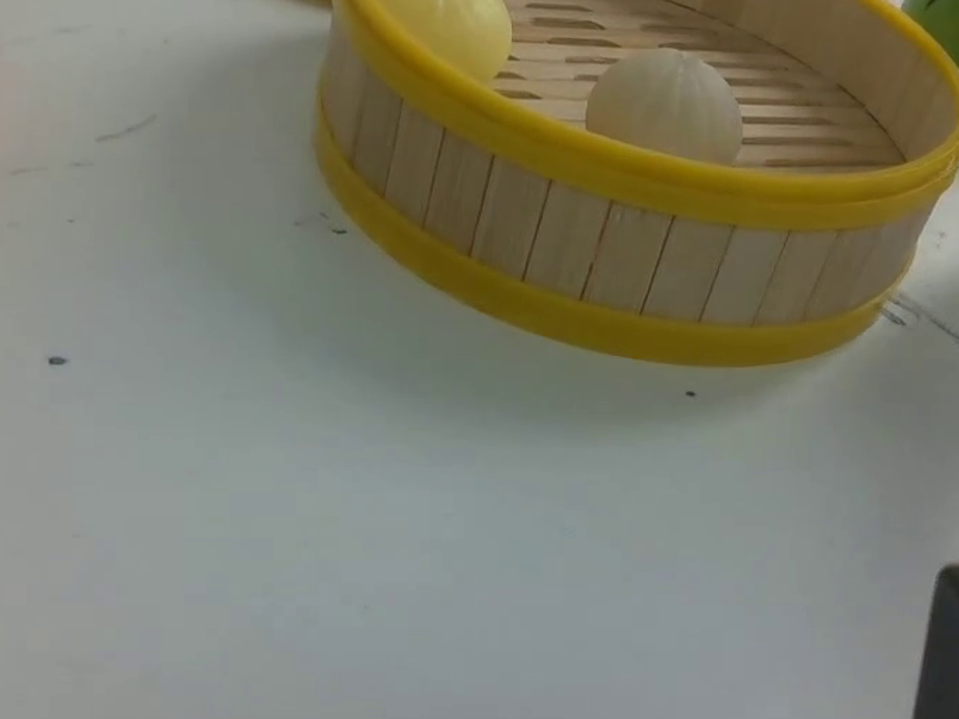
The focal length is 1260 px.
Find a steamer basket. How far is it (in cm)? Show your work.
Location: (654, 257)
Opposite edges: (332, 31), (924, 221)
Apparent size = sqrt((924 - 332)^2 + (221 - 31)^2) = 622 px
Physical size ≈ 19.5 cm
Depth = focal length * physical size / apparent size = 1260 * 19.5 / 622 = 39.5 cm
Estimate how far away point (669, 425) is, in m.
0.368
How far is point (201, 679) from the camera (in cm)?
26.7
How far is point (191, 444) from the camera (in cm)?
31.8
